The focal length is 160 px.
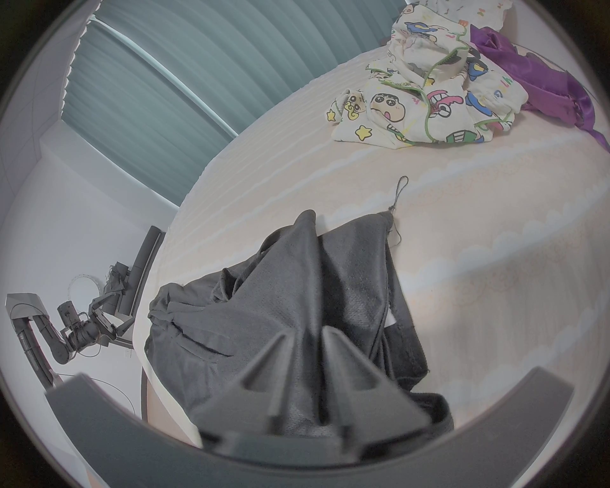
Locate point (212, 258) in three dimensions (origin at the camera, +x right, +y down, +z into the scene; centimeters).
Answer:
(-16.8, 2.6, 27.7)

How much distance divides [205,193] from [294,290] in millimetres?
687

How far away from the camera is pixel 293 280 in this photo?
0.439 feet

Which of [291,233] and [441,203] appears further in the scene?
[291,233]

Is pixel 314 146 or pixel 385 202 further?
pixel 314 146

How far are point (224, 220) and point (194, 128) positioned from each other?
1.640 m

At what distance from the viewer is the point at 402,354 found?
77mm

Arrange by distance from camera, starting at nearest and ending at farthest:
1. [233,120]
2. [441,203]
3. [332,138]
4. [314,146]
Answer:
[441,203], [332,138], [314,146], [233,120]

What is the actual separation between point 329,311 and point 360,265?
42 mm

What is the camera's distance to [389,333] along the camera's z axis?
88 millimetres

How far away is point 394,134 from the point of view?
0.146 m

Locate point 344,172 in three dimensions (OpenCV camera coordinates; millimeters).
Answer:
(46, -83, 180)

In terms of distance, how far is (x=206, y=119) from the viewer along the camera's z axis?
3.766 feet

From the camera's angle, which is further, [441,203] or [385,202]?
[385,202]

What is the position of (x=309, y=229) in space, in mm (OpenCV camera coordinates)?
(4, -13, 154)

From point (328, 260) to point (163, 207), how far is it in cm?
273.9

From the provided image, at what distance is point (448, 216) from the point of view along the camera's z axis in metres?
0.097

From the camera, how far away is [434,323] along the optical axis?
0.078 meters

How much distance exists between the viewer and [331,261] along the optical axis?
0.446 ft

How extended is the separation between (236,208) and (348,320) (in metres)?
0.293

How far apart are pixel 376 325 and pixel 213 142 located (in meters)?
1.913

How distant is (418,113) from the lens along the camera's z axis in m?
0.116

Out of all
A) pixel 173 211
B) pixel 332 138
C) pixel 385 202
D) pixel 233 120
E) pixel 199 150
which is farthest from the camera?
pixel 173 211
